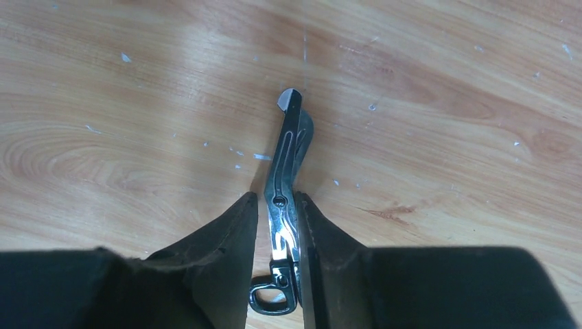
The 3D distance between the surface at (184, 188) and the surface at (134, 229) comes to 4.5 cm.
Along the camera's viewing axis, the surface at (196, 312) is 6.2 cm out.
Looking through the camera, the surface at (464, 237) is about 16.1 cm away.
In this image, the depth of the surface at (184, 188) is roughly 14.9 cm.
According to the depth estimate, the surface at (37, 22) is 11.3 cm from the camera.
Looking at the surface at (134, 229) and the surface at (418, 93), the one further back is the surface at (134, 229).
